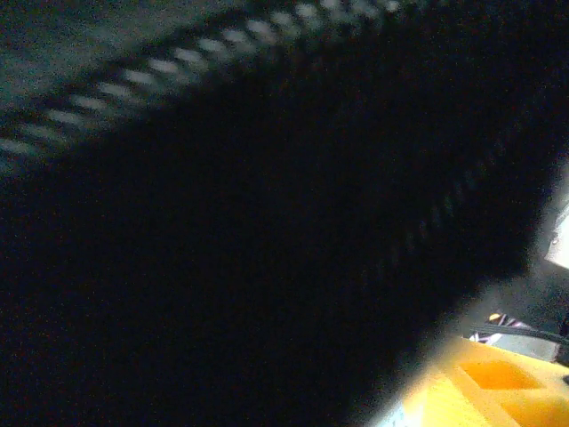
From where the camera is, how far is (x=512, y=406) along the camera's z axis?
0.191 feet

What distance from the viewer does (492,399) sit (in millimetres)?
59
